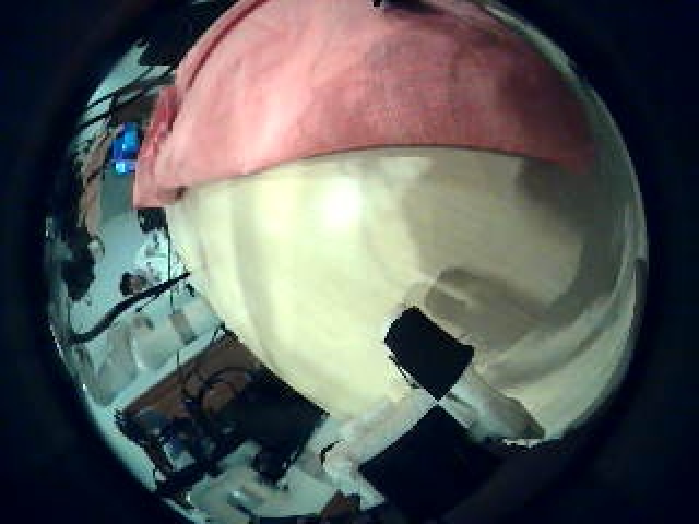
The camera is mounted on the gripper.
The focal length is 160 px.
The real-world distance between the point at (326, 398) and the point at (451, 313) is approximately twenty-three centimetres.
The real-world distance between the point at (357, 398) and the point at (422, 254) is approximately seventeen centimetres.
The real-world distance between the point at (335, 156) and the point at (315, 352) is approximately fifteen centimetres.
For the point at (335, 156) versus the point at (326, 398), closer to the camera is the point at (335, 156).
